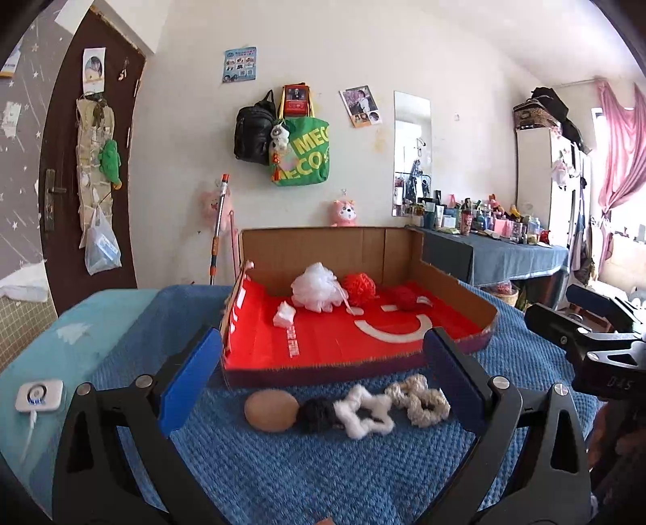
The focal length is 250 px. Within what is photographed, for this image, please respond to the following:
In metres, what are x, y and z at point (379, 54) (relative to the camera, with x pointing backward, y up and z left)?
(-1.277, 1.424, -0.410)

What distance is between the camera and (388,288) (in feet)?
1.739

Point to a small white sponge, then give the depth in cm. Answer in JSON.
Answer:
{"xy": [285, 315], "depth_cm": 38.3}

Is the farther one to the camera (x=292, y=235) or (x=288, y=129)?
(x=288, y=129)

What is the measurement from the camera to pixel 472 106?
147.6 cm

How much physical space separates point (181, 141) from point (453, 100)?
1.961m

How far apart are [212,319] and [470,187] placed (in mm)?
1963

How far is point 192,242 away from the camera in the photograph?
4.598 feet

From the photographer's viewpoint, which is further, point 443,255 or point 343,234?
point 443,255

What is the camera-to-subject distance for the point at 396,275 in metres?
0.528

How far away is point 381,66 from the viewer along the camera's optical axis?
1.306m

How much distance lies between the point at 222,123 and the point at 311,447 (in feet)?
5.139

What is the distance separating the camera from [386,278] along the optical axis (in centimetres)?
52.5

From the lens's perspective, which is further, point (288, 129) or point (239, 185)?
point (239, 185)

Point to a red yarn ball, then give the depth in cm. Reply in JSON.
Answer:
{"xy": [405, 298], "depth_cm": 44.5}

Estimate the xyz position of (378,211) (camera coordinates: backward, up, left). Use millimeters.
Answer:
(-1559, 299, -369)

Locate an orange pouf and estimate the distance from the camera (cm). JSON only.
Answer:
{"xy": [360, 289], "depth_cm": 43.7}

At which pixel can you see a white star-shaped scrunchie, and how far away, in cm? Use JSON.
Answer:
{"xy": [365, 412], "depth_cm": 21.5}

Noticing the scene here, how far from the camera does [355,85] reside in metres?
1.320

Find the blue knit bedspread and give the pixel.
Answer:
[283, 477]

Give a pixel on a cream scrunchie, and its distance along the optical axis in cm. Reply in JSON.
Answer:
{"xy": [420, 400], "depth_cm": 20.7}

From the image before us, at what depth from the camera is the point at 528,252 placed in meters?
1.058

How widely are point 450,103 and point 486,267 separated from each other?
131.8cm
